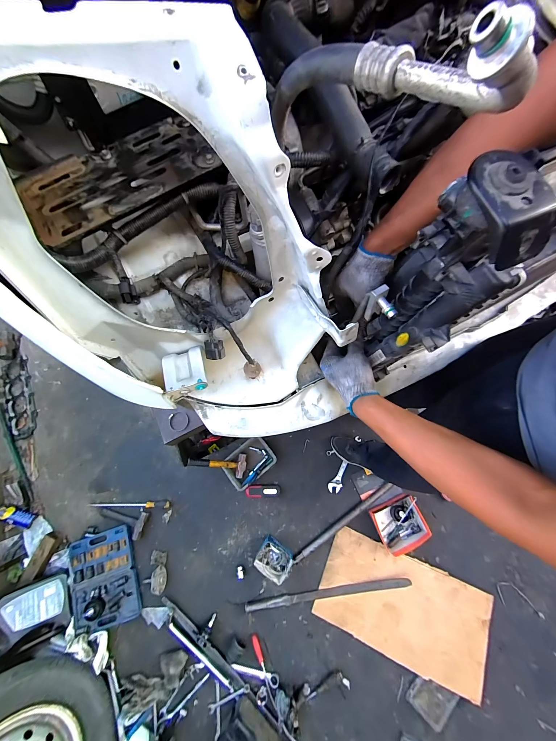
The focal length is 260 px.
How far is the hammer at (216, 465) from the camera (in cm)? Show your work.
Edge pixels: (189, 459), (240, 467)
Physical span parallel to the image plane ≈ 25.0 cm
Span in the image = √((240 - 189)² + (467 - 459)²) = 52 px
Depth = focal length · physical span / span in the image = 260 · 25.0 / 52 = 125.0 cm
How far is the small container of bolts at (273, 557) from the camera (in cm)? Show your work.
Edge pixels: (259, 549), (289, 573)
Physical span parallel to the image plane ≈ 17.5 cm
Span in the image = √((289 - 259)² + (573 - 549)²) = 38 px
Depth = focal length · physical span / span in the image = 260 · 17.5 / 38 = 119.7 cm
